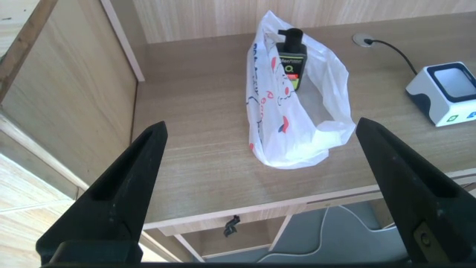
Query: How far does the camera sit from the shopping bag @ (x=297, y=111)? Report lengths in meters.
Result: 0.332 meters from the camera.
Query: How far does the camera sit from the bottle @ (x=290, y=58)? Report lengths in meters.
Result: 0.455 meters from the camera.
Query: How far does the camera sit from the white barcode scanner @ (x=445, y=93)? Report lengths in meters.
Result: 0.450 meters from the camera.
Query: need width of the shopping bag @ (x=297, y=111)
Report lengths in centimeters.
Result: It's about 20.1 centimeters across.
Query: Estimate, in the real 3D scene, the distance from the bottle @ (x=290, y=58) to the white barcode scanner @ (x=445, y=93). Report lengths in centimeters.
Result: 29.7 centimeters or so.
